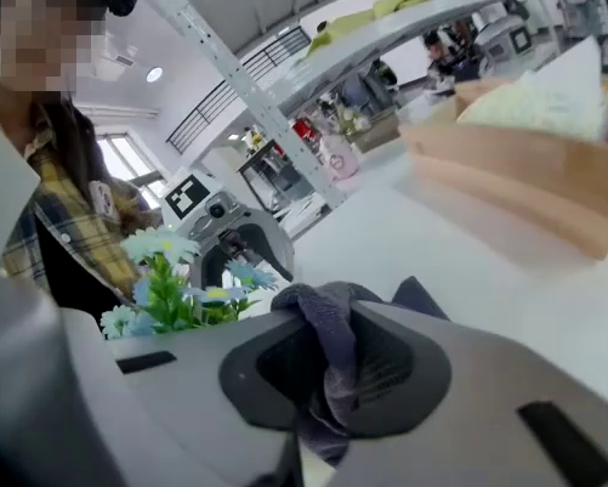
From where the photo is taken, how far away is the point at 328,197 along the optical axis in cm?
47.1

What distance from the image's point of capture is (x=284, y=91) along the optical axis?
33.1cm

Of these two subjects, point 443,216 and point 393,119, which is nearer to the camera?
point 443,216

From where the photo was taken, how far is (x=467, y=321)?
3.71 inches

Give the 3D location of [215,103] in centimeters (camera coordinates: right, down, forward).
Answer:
(-327.9, -458.8, 509.3)

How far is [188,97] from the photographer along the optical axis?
471.2 centimetres

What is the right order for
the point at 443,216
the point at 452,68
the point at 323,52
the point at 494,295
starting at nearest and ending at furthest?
the point at 494,295 < the point at 443,216 < the point at 323,52 < the point at 452,68

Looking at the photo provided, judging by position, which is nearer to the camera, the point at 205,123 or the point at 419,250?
the point at 419,250

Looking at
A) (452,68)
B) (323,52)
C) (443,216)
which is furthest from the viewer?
(452,68)

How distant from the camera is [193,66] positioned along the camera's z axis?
4.041 metres

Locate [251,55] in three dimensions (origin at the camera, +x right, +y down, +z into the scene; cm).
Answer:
(-213.0, -617.0, 433.3)

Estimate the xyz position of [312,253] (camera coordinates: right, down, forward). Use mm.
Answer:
(13, 16, 300)

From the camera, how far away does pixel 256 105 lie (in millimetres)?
344

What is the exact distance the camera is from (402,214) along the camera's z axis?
0.205 meters

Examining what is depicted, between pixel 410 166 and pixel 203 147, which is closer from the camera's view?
pixel 410 166

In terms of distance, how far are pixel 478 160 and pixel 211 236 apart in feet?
0.984

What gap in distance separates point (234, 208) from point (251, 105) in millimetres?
287

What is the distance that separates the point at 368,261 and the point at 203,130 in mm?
7675

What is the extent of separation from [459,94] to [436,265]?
9.29 inches

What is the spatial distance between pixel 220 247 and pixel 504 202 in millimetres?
315

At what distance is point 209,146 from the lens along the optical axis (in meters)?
5.997

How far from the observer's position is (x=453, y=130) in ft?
0.348

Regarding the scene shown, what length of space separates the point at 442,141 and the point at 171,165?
7686 millimetres
